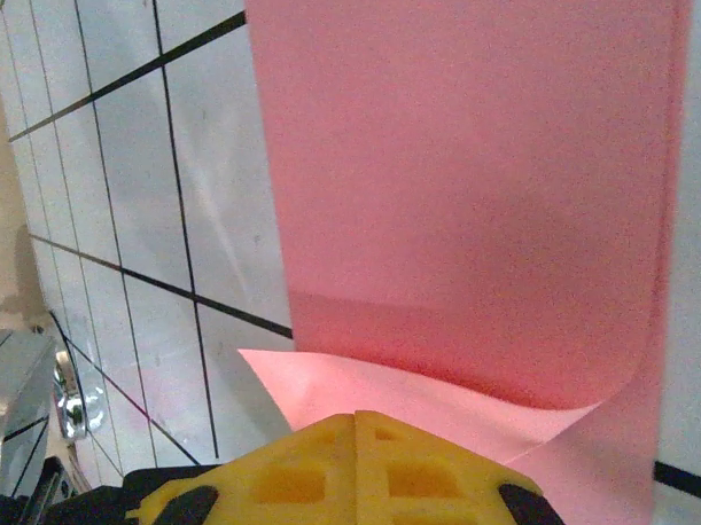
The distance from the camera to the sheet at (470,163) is 9.2 centimeters.
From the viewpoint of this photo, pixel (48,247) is 43.0 centimeters away.
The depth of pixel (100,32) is 22.6 centimeters.
